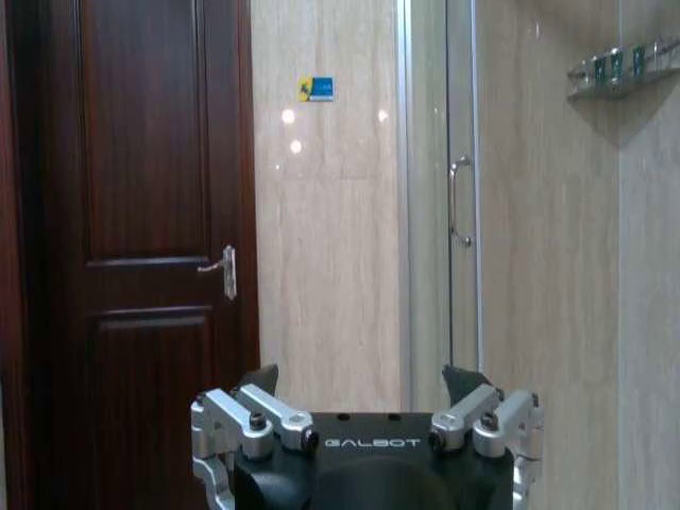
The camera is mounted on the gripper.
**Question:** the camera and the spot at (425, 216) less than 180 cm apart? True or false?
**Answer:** true

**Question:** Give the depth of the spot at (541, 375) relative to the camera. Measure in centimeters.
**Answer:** Approximately 129.1 cm.

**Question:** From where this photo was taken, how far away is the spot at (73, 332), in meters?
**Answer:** I'd say 1.226 m.

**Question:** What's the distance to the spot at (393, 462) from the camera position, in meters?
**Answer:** 0.122 m or so.

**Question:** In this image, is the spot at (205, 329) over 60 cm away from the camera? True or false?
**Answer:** true

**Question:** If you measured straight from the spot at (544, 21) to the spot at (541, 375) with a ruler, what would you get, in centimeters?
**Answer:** Around 99.5 cm.

